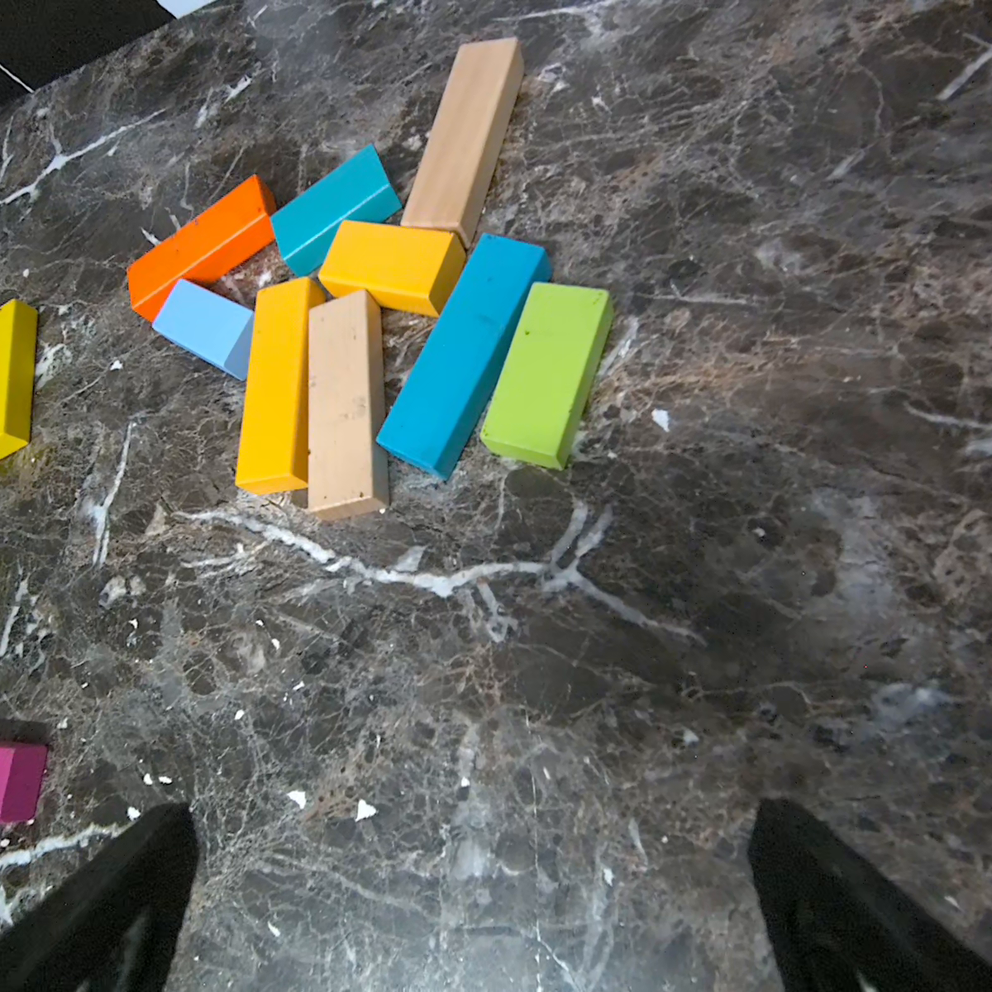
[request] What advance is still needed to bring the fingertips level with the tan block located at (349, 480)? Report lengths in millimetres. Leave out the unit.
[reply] 136
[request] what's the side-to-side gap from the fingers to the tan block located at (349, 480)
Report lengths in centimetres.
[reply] left by 4.7
